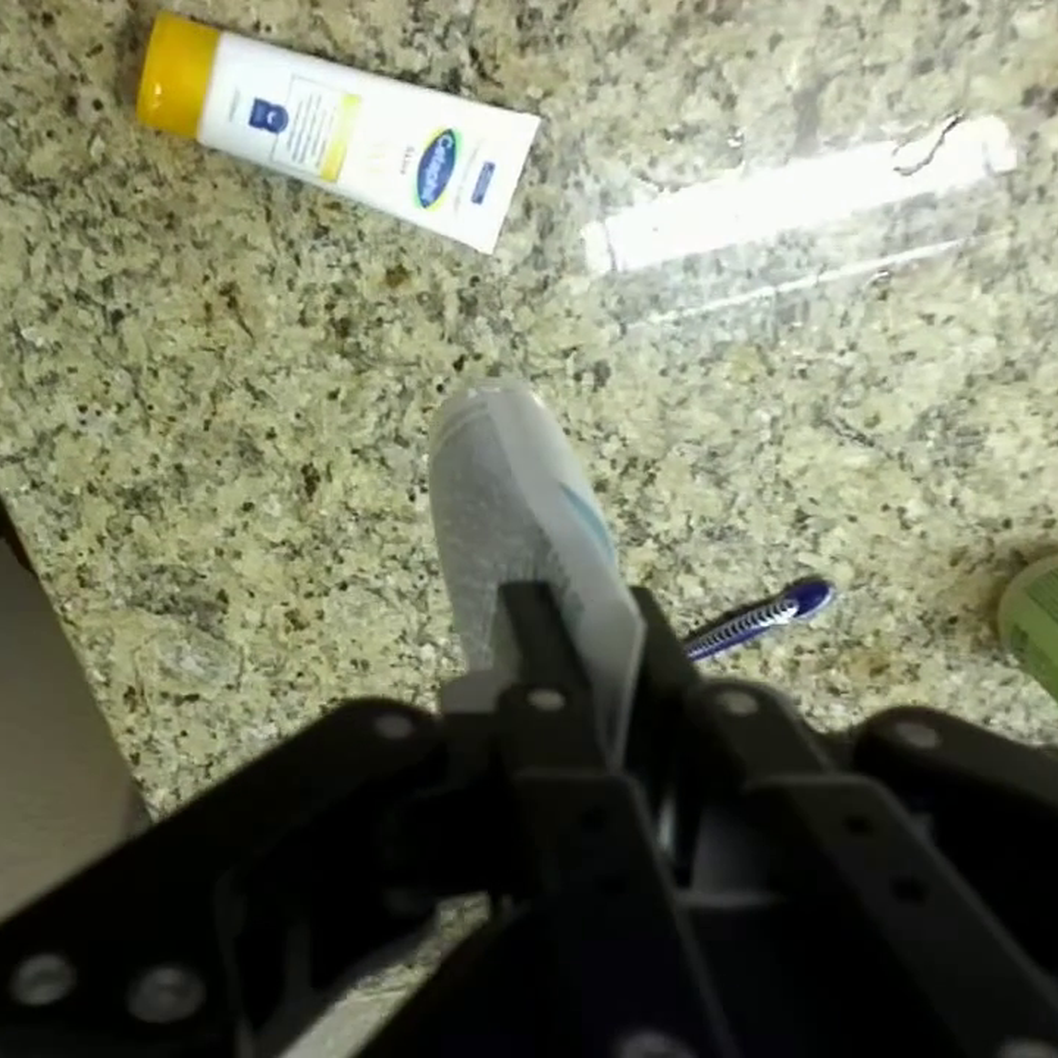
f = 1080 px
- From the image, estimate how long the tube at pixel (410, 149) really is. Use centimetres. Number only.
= 16.1
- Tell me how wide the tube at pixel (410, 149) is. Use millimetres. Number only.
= 47
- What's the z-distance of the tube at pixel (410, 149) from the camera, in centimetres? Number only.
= 45.6
